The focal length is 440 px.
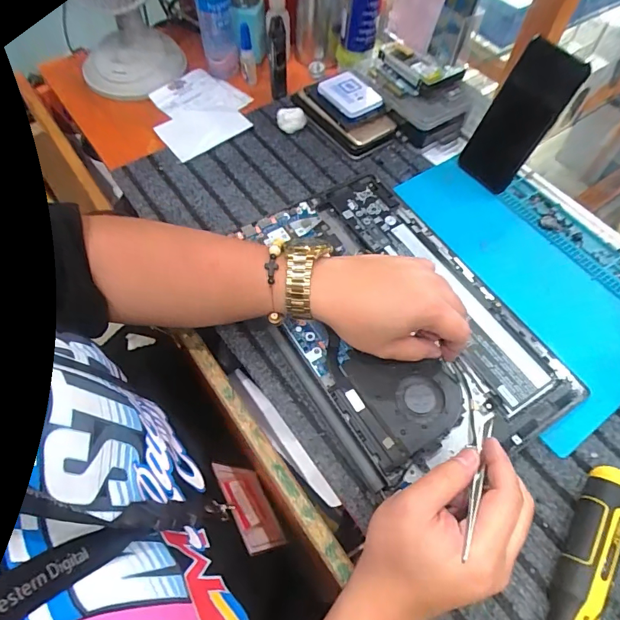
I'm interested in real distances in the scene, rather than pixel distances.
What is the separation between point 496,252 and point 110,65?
2.015ft

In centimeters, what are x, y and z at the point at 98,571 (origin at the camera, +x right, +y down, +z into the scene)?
(-12.7, 15.6, 26.5)

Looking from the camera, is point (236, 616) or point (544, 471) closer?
point (236, 616)

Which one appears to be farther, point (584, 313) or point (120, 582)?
point (584, 313)

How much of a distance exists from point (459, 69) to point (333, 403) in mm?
461

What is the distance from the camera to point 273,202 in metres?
0.563

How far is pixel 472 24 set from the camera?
0.538 meters

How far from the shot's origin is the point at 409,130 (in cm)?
59.9

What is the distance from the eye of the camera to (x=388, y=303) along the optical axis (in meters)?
0.365

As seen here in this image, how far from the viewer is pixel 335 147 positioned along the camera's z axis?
61.6 centimetres

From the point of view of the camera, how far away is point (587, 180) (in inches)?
51.56

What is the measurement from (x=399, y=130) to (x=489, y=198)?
0.153m

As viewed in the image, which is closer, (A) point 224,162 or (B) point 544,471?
(B) point 544,471

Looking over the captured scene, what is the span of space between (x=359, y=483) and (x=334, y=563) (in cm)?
6.7

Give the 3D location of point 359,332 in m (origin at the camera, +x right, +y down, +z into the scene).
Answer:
(0.042, 0.019, 0.377)

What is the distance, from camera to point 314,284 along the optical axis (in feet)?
1.221

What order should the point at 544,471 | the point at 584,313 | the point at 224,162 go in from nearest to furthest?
the point at 544,471 → the point at 584,313 → the point at 224,162

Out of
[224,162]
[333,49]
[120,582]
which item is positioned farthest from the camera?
[333,49]

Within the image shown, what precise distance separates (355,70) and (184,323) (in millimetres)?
442

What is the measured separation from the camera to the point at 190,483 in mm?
402

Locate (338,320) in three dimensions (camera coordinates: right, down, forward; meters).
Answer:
(0.024, 0.009, 0.377)

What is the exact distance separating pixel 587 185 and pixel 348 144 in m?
1.057

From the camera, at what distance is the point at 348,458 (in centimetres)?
40.2
